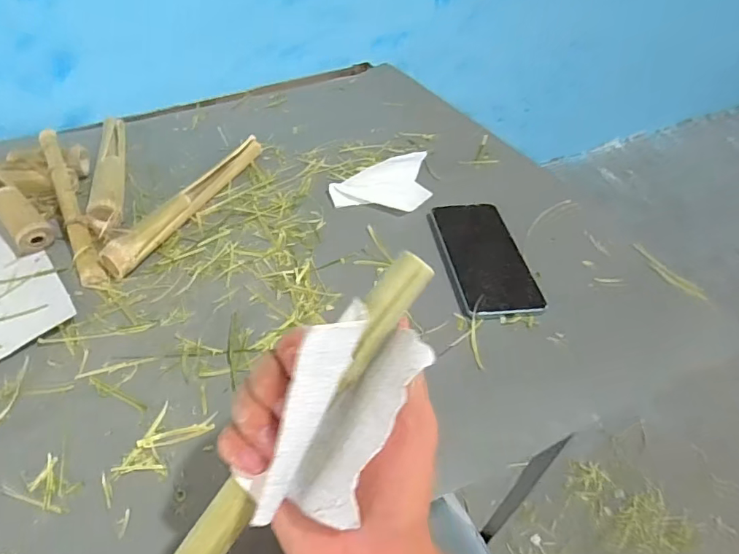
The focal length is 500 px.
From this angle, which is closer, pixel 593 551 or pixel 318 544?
pixel 318 544

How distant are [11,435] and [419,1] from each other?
1.398m

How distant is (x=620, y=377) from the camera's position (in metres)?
1.590

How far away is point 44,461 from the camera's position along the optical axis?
0.349 meters

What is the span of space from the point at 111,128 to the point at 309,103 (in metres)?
0.283

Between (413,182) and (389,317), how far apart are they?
0.366m

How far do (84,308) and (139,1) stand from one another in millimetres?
926

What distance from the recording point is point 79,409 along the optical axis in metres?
0.379

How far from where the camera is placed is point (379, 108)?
0.741m

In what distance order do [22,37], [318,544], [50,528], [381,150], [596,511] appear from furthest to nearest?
[596,511] > [22,37] > [381,150] > [50,528] > [318,544]

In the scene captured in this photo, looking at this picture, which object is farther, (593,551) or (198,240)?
(593,551)

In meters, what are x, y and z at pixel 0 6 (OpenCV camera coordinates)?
(-0.720, -0.529, 0.911)

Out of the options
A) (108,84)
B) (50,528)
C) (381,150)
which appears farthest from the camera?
(108,84)

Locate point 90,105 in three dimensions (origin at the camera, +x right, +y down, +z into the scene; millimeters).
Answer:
(-651, -402, 1113)

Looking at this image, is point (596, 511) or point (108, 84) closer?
point (108, 84)

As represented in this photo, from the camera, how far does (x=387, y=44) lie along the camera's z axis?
1422 millimetres

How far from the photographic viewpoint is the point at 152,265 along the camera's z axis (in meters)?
0.493

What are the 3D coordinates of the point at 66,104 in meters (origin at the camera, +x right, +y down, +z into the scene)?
(-0.690, -0.393, 1.079)

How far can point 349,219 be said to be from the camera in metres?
0.573

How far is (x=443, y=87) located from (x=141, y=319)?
1383 millimetres

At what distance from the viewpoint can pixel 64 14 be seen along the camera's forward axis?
0.994 metres

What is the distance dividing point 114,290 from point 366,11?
1170 millimetres

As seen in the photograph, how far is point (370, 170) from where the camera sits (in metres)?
0.612
